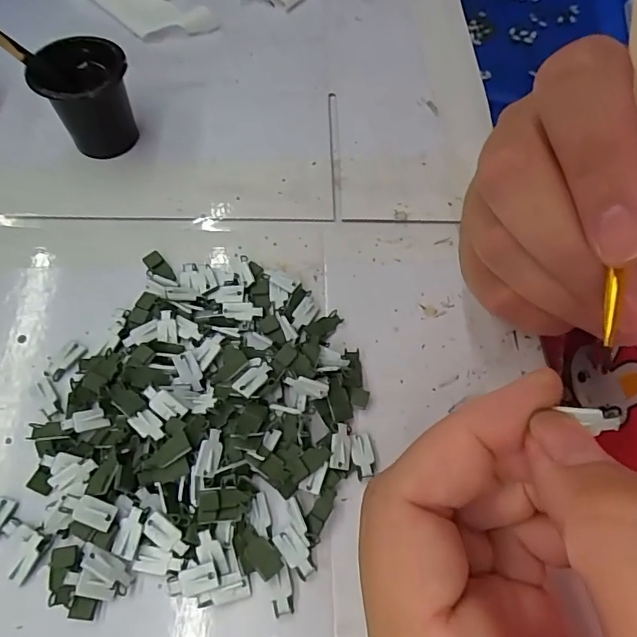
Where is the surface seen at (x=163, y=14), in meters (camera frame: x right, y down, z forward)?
(-0.083, -0.162, 0.269)

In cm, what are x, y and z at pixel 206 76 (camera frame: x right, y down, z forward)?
(-5.6, -12.1, 25.2)

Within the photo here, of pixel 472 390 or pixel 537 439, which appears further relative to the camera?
pixel 472 390

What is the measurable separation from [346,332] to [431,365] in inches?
1.29

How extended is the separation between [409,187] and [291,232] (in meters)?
0.056

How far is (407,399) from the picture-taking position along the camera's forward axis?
0.568ft

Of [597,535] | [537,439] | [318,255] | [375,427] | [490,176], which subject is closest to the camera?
[597,535]

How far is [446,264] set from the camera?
20.1 centimetres

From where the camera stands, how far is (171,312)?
0.180 metres

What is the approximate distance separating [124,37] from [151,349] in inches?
7.53

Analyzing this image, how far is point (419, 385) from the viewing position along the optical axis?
0.576ft

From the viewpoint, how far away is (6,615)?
0.138 metres

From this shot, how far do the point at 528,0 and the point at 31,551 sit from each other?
3.221ft

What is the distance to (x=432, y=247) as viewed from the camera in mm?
206

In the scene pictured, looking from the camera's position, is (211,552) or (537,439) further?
(211,552)

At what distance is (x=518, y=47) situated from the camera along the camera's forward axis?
0.761 metres

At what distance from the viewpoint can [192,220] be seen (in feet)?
0.677

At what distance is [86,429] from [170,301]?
50 millimetres

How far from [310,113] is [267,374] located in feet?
0.464

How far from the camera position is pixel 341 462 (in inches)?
6.17

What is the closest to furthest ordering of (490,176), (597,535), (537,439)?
(597,535) → (537,439) → (490,176)

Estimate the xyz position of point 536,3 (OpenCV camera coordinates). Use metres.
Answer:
(0.348, -0.504, 0.804)
